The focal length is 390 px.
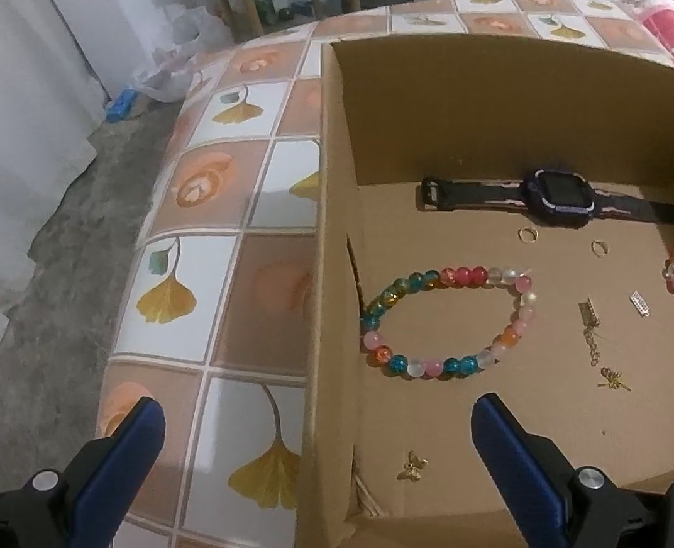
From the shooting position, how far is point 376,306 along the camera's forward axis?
8.37 inches

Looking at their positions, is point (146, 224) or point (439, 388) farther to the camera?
point (146, 224)

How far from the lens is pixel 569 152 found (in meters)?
0.224

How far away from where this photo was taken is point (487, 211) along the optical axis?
0.241 meters

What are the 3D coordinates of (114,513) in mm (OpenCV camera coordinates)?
(-51, 55, 66)

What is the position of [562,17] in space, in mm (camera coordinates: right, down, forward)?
(321, -364, 385)

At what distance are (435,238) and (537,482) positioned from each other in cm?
18.2

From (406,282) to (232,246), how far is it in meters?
0.120

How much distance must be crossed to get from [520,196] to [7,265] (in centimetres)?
127.8

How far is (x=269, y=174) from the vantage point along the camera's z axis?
0.289m

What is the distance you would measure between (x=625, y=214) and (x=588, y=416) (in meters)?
0.150

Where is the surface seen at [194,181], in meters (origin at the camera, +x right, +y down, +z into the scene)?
(-0.117, -0.078, 0.300)

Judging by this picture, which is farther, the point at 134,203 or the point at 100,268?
the point at 134,203

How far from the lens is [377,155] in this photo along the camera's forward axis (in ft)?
0.797

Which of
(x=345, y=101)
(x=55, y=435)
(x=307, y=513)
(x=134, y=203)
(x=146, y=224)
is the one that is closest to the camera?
(x=307, y=513)

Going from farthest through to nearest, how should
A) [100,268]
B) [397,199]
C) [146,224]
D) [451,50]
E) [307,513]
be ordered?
[100,268] → [146,224] → [397,199] → [451,50] → [307,513]

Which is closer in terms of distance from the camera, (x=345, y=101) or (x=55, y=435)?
(x=345, y=101)

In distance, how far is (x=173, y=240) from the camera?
0.887 ft

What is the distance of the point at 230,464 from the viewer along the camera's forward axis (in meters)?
0.185

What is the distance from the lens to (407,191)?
25.9 cm

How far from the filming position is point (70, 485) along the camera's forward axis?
0.059 metres

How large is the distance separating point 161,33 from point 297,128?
4.664 ft

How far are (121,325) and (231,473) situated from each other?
135mm
